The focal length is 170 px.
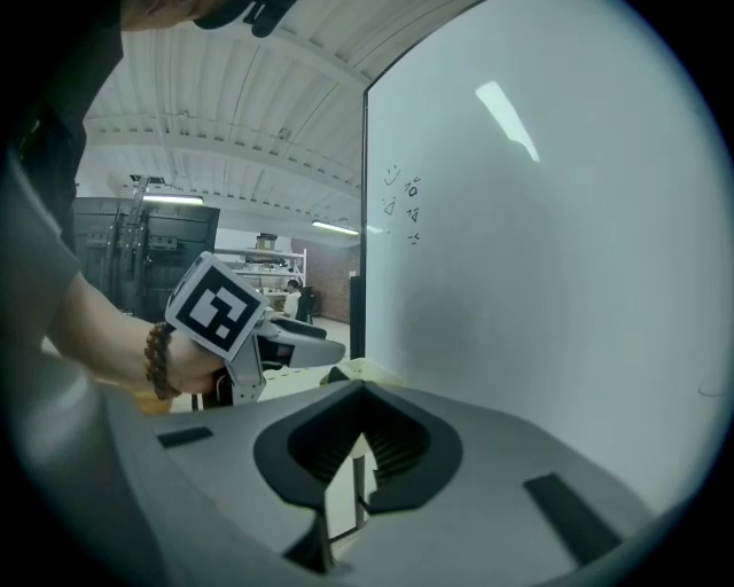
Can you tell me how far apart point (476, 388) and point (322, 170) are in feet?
9.953

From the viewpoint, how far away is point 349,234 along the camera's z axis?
4277 mm

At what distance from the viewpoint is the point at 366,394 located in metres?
0.098

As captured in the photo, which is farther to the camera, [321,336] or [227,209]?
[227,209]

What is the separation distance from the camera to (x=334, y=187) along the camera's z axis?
2.594m

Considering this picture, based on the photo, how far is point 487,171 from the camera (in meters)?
0.147

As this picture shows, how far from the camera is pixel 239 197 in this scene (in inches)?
107.63

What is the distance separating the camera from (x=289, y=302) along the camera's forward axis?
8.727ft

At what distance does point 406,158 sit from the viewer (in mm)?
244

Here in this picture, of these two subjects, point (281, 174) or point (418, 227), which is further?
point (281, 174)

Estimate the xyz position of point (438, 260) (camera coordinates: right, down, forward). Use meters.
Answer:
(0.089, -0.037, 0.207)

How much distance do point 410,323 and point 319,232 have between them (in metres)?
4.286

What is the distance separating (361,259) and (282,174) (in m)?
2.951

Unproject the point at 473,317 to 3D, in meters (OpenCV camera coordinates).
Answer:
(0.114, 0.029, 0.171)

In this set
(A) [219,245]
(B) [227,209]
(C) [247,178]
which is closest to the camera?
(C) [247,178]

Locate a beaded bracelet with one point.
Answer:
(158, 361)

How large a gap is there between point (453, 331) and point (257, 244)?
379.5 cm

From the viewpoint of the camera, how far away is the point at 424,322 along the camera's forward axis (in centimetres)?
22.3
